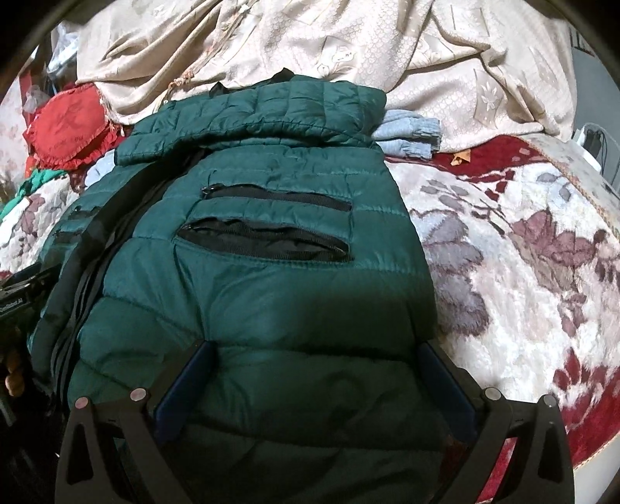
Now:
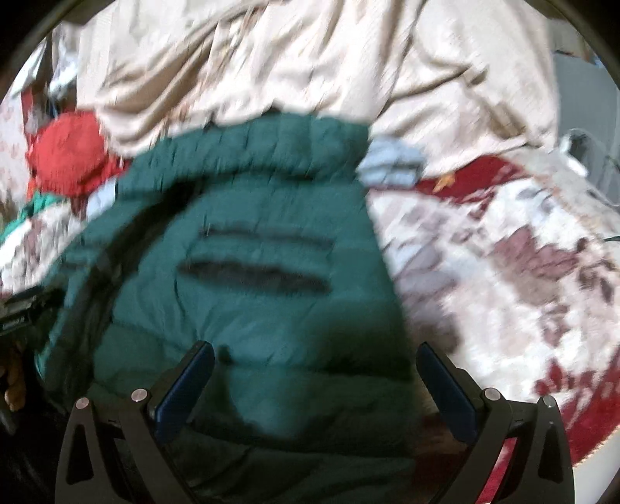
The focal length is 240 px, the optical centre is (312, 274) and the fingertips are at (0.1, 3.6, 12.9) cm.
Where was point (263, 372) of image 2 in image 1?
[276, 356]
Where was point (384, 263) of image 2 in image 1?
[411, 226]
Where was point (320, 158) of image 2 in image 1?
[335, 121]
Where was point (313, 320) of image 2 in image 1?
[332, 292]
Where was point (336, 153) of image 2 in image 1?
[352, 116]
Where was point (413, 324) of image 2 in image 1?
[439, 300]
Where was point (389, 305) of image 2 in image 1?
[418, 274]
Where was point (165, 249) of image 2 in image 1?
[163, 211]
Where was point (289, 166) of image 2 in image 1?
[302, 128]
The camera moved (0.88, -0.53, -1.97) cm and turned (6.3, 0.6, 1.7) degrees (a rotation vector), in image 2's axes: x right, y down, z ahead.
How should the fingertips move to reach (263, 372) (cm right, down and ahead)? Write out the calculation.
Match in image 1: (276, 356)
Lens distortion: too large to triangulate
Estimated depth ≈ 11.5 cm
Right of the camera ≈ -2.5 cm
Down from the camera ≈ 5.1 cm
Offset = (right, down, depth) - fingertips = (-2.5, 5.1, 11.5) - (0.1, 3.6, 12.9) = (-2.6, 1.5, -1.4) cm
If I closed now, would that point be between the fingertips? maybe
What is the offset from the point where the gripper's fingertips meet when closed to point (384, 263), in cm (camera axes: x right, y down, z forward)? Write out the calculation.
Match in image 1: (411, 226)
Lens distortion: too large to triangulate
Estimated depth ≈ 16.9 cm
Right of the camera ≈ 5.3 cm
Down from the camera ≈ -0.8 cm
Offset = (right, down, depth) - fingertips = (5.3, -0.8, 16.9) - (0.1, 3.6, 12.9) = (5.2, -4.4, 4.0) cm
If I closed now, would that point be between the fingertips? no
